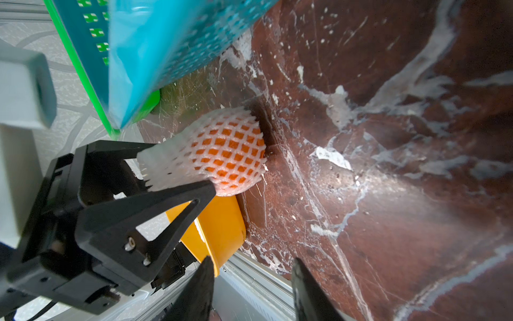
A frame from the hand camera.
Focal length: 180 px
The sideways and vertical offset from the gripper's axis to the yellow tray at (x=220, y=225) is 4.0 centimetres left and 8.2 centimetres down.
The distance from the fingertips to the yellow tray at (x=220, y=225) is 14.2 centimetres.
